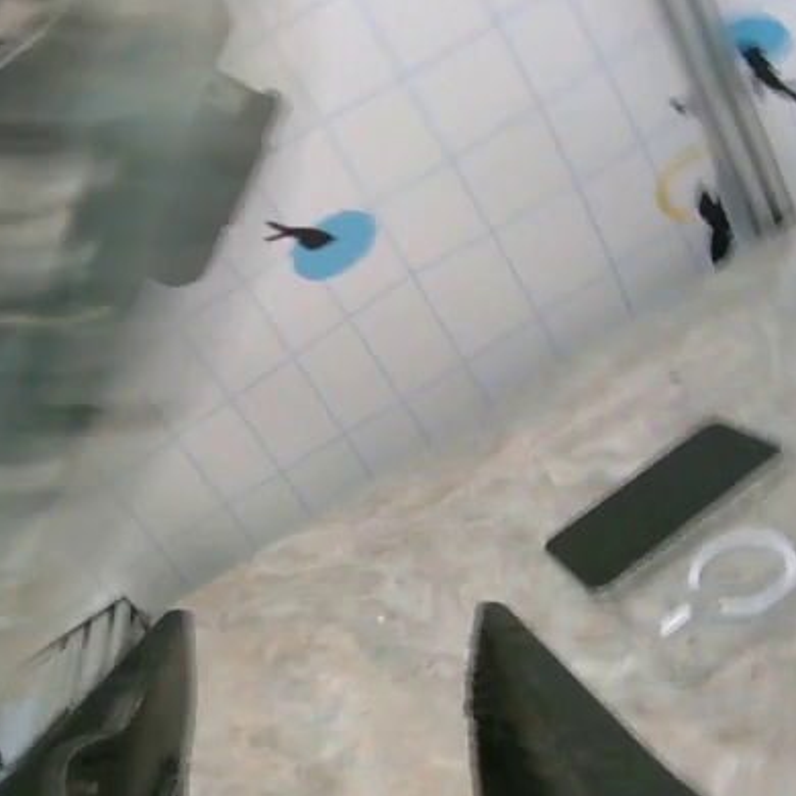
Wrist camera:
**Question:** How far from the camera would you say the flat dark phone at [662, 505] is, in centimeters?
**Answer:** I'd estimate 48.9cm.

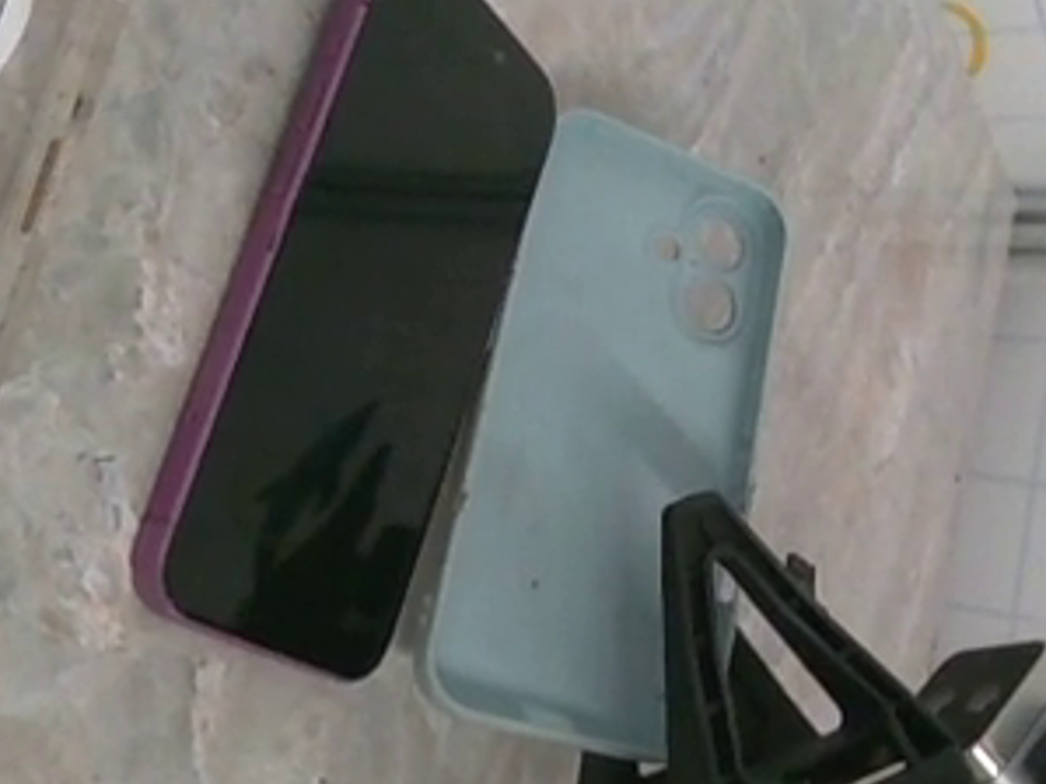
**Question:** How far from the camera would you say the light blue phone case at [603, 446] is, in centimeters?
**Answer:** I'd estimate 32.9cm.

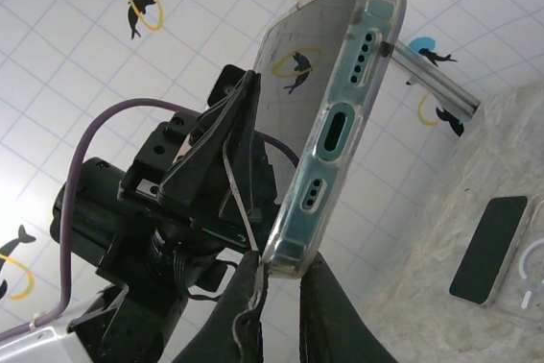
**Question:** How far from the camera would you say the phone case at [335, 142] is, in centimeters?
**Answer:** I'd estimate 8.1cm.

